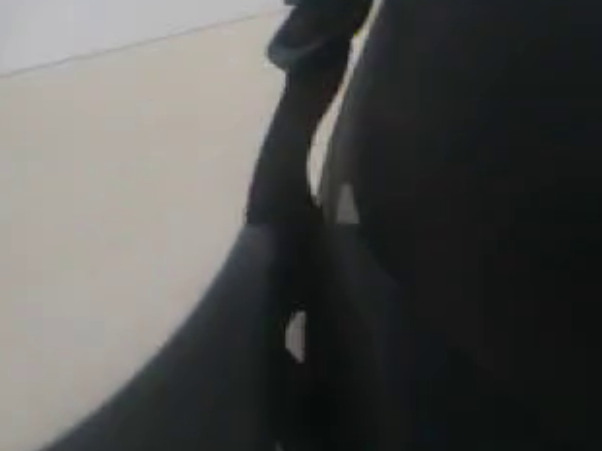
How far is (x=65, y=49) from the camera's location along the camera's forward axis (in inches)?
29.25

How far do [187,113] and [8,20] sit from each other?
0.621 feet

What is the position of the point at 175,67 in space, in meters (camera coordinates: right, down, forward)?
(-0.113, -0.141, 0.849)

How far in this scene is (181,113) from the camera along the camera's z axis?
0.805 meters

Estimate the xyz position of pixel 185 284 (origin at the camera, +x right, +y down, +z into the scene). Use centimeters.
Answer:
(-8.0, 4.0, 68.0)

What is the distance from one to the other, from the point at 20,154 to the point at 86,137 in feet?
0.196

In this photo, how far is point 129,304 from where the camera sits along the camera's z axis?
644mm

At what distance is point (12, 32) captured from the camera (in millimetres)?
676

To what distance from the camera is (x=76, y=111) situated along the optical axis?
74.2cm

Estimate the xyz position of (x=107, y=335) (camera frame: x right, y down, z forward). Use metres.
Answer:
(-0.121, 0.067, 0.619)

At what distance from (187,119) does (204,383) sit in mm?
736

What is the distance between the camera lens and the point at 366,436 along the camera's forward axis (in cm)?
7.8

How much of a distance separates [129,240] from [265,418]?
2.003 feet

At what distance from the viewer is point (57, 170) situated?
69.2 centimetres

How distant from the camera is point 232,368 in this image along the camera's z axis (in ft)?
0.278

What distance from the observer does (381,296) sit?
0.328 feet

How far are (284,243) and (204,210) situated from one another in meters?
0.631
